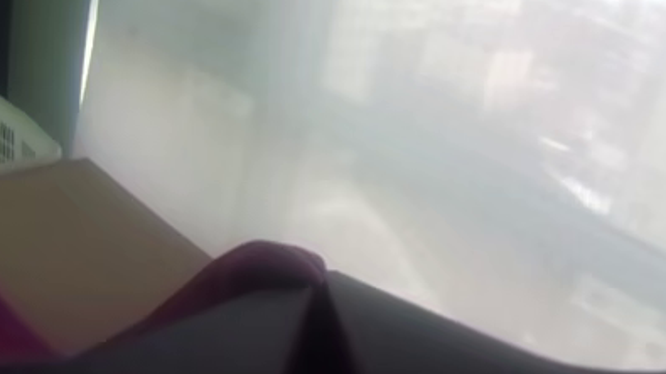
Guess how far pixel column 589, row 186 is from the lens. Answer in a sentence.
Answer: Along the camera's viewing axis, pixel column 589, row 186 is 0.718 m out.
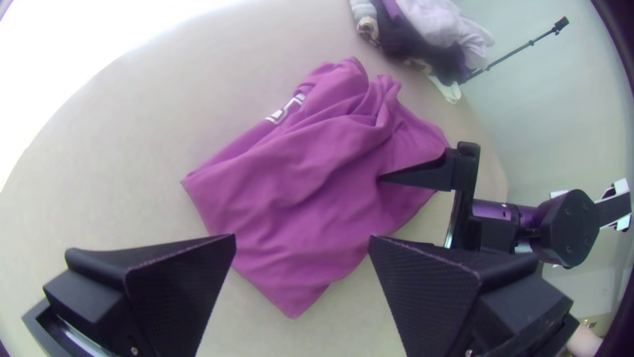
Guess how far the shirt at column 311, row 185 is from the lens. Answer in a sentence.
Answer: Along the camera's viewing axis, the shirt at column 311, row 185 is 0.202 m out.
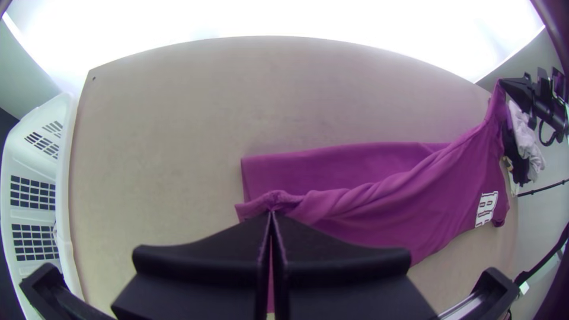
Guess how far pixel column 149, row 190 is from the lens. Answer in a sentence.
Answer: Along the camera's viewing axis, pixel column 149, row 190 is 0.193 m out.
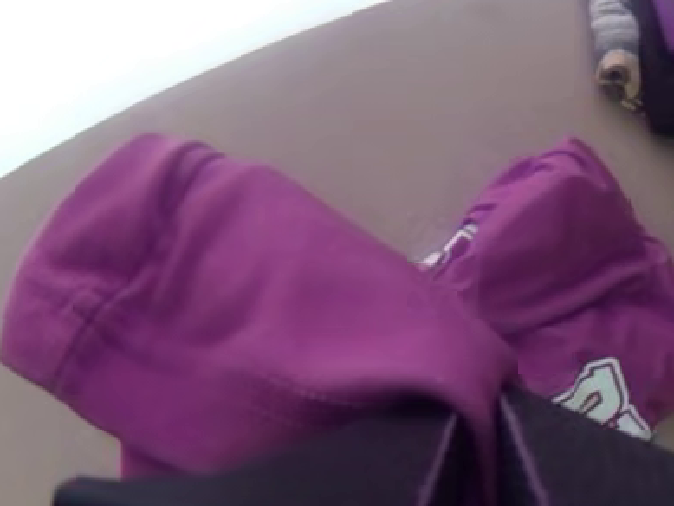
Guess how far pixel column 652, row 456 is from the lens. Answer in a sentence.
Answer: Along the camera's viewing axis, pixel column 652, row 456 is 0.058 m out.
